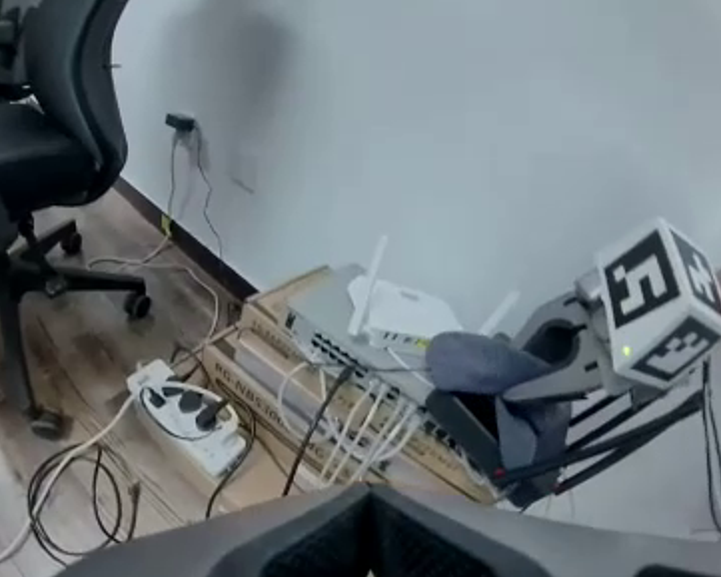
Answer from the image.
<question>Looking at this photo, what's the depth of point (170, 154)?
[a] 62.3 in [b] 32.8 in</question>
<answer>[b] 32.8 in</answer>
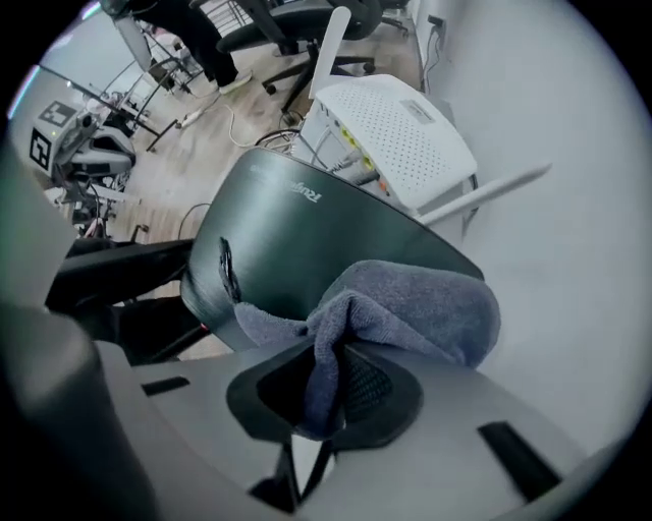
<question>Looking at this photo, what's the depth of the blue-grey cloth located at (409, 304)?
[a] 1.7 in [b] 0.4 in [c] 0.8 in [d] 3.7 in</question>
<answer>[d] 3.7 in</answer>
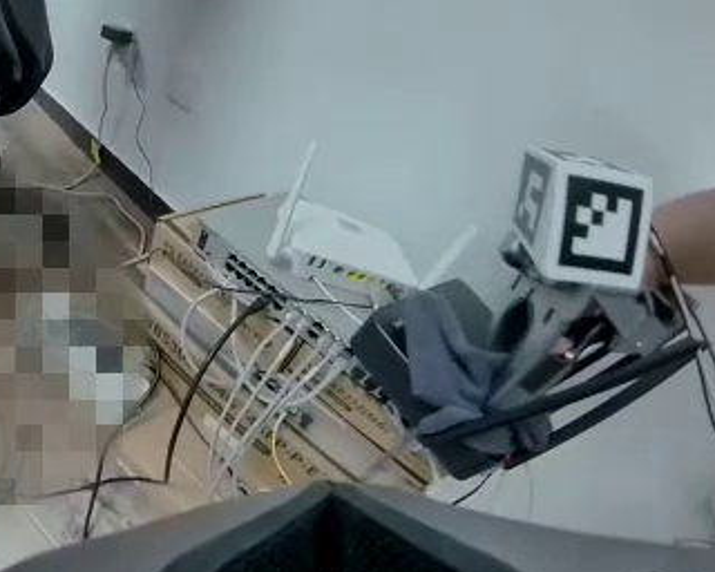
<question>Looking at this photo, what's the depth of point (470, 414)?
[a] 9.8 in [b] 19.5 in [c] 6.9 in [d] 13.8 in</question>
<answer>[a] 9.8 in</answer>
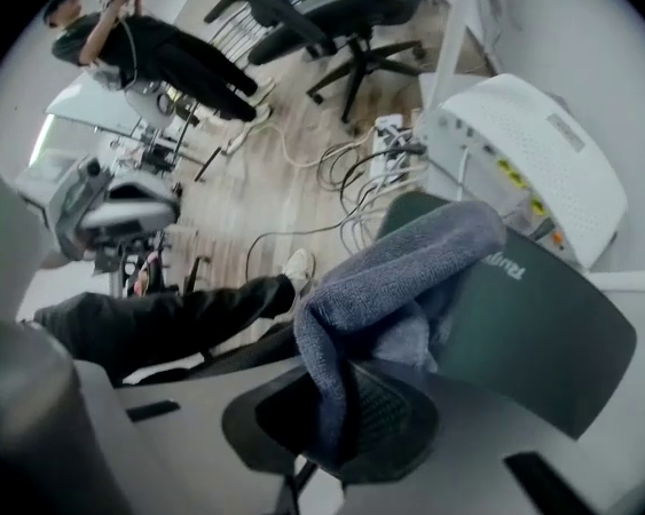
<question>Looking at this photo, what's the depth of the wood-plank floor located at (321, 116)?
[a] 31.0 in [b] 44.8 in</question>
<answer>[a] 31.0 in</answer>
